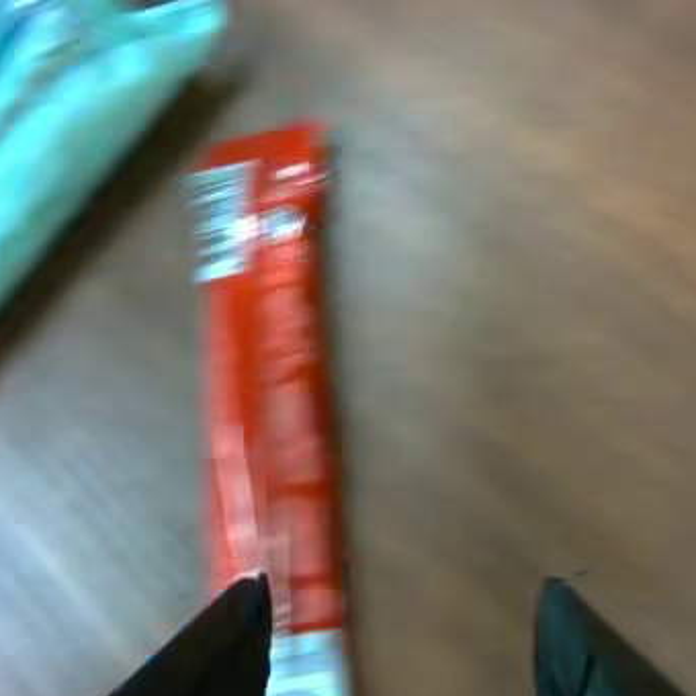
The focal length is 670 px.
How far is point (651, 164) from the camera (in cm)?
15.9
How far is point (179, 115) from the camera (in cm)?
18.4
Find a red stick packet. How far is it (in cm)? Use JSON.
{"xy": [258, 183], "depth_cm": 16.6}
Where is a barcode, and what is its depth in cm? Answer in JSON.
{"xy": [218, 185], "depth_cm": 17.0}
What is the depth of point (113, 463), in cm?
16.8
